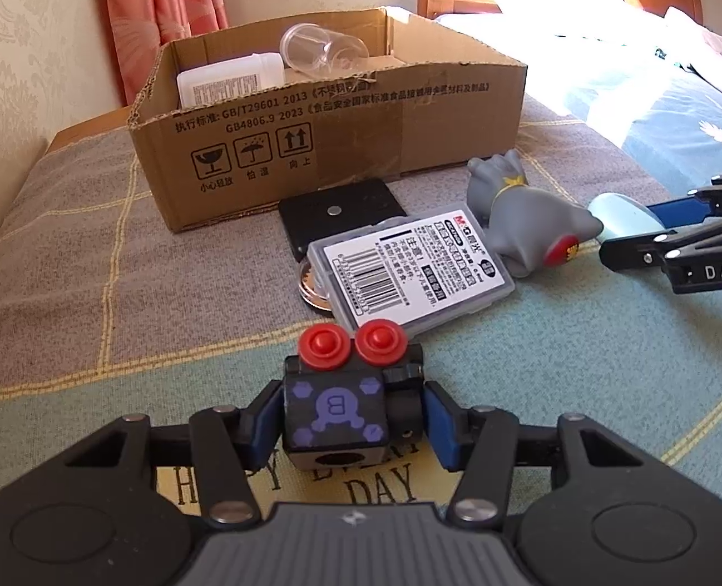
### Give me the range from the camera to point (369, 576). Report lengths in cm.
4.7 centimetres

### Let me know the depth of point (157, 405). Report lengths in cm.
16.4 centimetres

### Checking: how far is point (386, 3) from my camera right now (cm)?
123.3 centimetres

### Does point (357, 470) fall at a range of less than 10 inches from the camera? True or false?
True

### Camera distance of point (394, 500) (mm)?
139 millimetres

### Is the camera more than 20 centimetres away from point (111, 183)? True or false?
True

